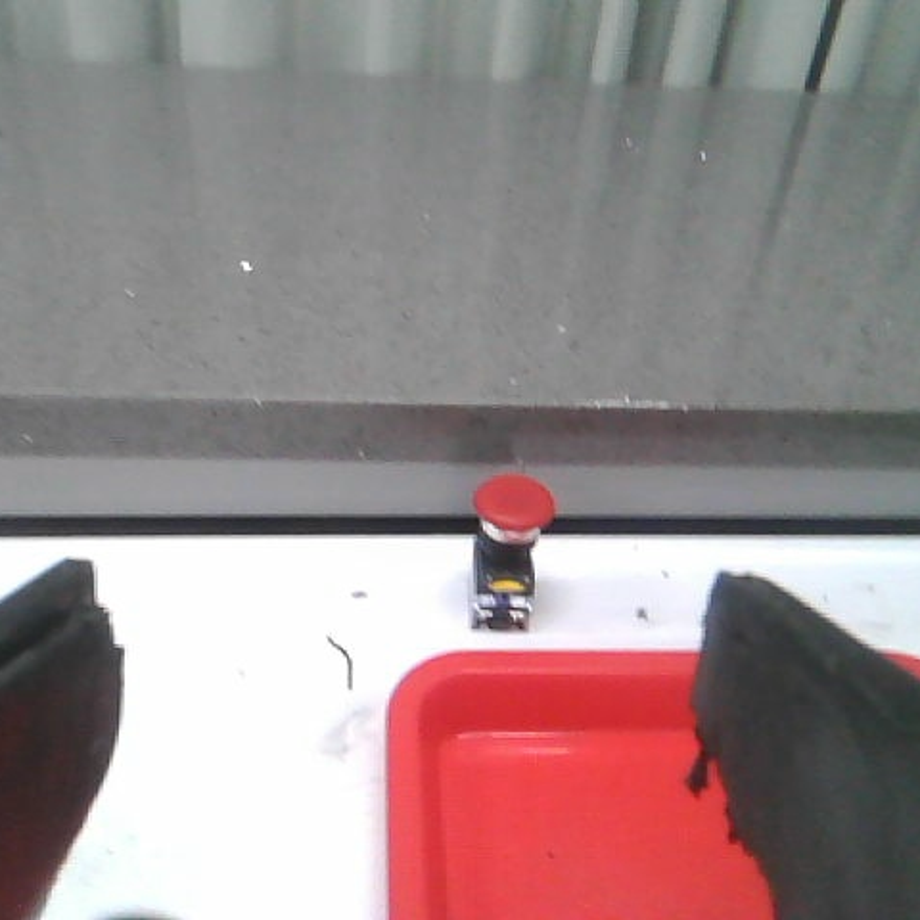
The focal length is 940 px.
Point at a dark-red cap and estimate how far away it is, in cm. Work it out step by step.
Location: (516, 503)
Endpoints: (474, 502), (554, 502)
Span in pixels = 554 - 474 = 80 px
Physical span ≈ 3.9 cm
Depth = focal length × physical span / span in pixels = 940 × 3.9 / 80 = 45.8 cm
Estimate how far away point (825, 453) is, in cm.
51.3
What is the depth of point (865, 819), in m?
0.081
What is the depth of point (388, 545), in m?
0.533
